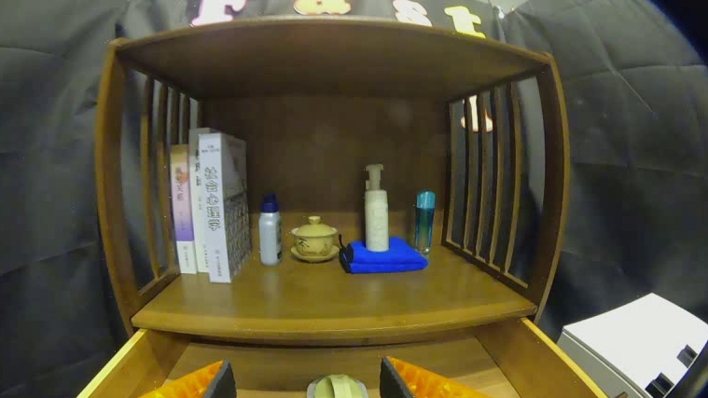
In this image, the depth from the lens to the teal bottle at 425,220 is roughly 56 cm.
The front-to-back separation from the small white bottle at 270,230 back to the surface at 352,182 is 14 cm.
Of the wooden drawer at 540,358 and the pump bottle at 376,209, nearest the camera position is the wooden drawer.
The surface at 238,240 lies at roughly 48 cm from the camera.
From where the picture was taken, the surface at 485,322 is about 32 cm away.
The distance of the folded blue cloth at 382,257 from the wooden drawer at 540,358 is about 32 cm.
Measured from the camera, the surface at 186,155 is 42 cm away.
